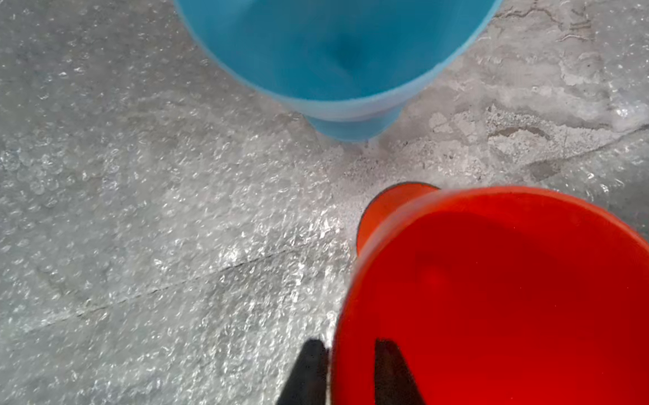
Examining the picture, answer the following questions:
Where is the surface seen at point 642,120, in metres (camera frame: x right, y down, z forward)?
(0.203, -0.049, 0.220)

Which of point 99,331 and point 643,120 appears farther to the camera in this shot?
point 99,331

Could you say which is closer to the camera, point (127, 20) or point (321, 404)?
point (321, 404)

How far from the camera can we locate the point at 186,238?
10.32 inches

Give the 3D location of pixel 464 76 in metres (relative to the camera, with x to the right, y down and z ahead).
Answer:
(0.092, -0.078, 0.232)

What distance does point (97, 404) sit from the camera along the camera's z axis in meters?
0.278

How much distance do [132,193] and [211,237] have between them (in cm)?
6.1

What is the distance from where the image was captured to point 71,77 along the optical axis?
10.37 inches

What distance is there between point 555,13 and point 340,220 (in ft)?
0.619

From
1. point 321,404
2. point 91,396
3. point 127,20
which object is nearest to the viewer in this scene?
point 321,404

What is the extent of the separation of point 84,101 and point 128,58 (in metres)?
0.040

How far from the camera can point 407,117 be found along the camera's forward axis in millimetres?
238

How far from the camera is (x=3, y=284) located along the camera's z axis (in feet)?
0.917

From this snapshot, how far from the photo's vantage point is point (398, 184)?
24.2 centimetres

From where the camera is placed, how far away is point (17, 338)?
0.281m

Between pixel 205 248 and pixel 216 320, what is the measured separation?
45 millimetres

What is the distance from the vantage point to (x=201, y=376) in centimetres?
26.8
